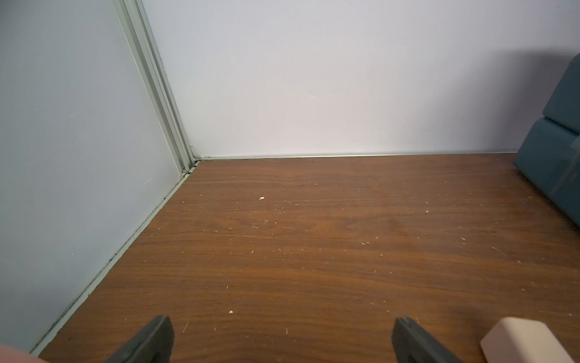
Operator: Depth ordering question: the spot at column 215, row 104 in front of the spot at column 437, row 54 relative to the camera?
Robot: No.
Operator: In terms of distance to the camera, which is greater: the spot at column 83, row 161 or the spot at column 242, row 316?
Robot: Of the spot at column 83, row 161 and the spot at column 242, row 316, the one sitting further away is the spot at column 83, row 161.
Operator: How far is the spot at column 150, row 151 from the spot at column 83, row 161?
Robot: Taking depth into account, the spot at column 150, row 151 and the spot at column 83, row 161 are 116 millimetres apart.
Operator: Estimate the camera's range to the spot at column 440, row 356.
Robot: Relative to the camera, the spot at column 440, row 356 sits at a depth of 66 millimetres.
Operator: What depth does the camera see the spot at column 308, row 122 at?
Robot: The spot at column 308, row 122 has a depth from the camera of 465 millimetres.
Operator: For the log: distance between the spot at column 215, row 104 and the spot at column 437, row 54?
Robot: The spot at column 437, row 54 lies at a distance from the spot at column 215, row 104 of about 431 millimetres.
